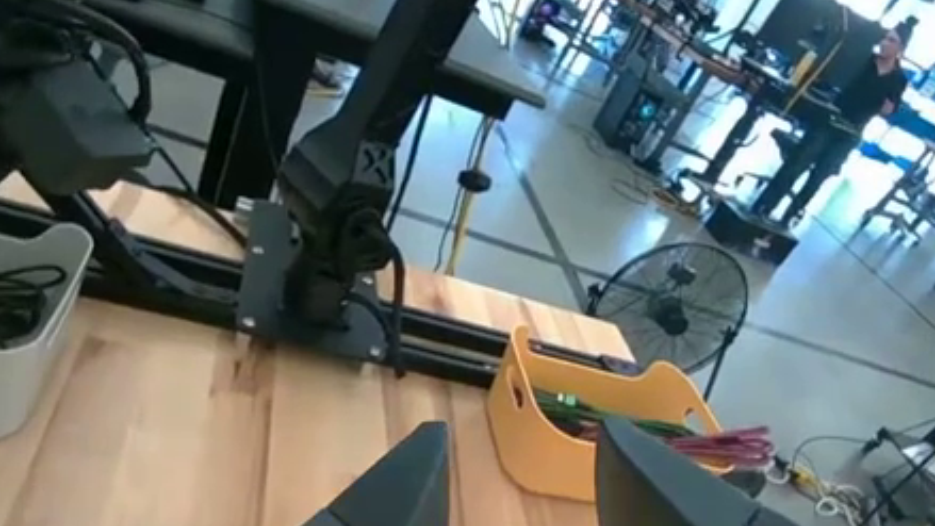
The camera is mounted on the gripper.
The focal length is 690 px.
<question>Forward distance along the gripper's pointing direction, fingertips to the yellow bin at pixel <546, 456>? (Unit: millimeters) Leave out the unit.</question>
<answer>373</answer>
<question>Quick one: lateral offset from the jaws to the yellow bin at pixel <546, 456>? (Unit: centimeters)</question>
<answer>right 5.4</answer>
